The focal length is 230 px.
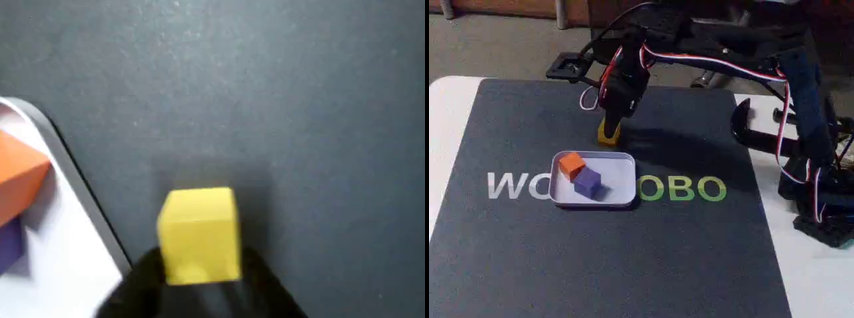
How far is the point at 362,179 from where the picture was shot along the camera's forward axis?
0.09 m

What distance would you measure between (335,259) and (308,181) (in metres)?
0.04

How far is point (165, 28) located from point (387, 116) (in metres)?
0.08

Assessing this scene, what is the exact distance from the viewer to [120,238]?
0.313 feet

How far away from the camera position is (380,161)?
86 millimetres

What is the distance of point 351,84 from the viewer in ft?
0.26

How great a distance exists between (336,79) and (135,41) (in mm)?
68

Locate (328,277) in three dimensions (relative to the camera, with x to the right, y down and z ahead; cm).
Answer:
(5.0, 5.2, 10.0)

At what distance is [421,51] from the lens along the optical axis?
7.6 centimetres

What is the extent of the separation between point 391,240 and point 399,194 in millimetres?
20

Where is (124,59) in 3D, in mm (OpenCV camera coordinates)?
(-29, -33, 78)

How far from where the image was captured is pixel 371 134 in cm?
8.4

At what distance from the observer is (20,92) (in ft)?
0.26

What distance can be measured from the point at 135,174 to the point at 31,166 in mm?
33

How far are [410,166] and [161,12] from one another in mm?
105

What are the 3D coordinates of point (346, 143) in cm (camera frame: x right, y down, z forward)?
(4.8, -0.6, 8.4)

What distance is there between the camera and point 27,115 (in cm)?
7.4

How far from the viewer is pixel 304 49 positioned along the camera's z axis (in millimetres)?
76
